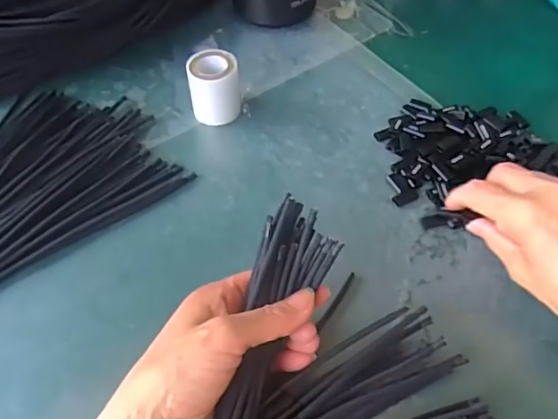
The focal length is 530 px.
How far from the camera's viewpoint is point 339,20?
0.579 m

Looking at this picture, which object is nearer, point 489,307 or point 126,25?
point 489,307

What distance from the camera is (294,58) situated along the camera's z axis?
53.6 centimetres

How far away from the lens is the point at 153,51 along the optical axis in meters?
0.547

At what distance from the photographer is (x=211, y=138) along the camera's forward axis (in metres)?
0.472

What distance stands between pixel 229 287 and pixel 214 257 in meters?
0.083

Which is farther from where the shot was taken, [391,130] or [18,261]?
[391,130]

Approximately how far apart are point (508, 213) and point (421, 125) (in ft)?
0.489

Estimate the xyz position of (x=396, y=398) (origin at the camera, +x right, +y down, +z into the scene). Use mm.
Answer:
(71, 115, 325)

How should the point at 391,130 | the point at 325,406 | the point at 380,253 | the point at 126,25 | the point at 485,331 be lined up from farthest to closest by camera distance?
the point at 126,25 → the point at 391,130 → the point at 380,253 → the point at 485,331 → the point at 325,406

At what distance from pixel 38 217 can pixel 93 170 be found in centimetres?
5.8

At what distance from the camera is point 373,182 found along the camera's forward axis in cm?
43.3

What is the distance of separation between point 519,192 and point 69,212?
0.326 meters

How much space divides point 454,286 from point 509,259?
46 millimetres

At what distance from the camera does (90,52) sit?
0.520 meters

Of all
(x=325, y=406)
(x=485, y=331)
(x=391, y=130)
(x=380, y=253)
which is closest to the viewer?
(x=325, y=406)

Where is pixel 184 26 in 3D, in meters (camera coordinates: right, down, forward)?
(-0.103, -0.199, 0.567)

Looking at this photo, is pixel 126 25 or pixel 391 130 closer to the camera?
pixel 391 130

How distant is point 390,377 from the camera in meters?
0.328

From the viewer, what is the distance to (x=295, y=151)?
0.457 meters

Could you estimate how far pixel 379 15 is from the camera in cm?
57.9

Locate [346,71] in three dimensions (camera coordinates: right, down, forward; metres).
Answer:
(0.066, -0.137, 0.521)

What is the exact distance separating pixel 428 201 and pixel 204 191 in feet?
0.588
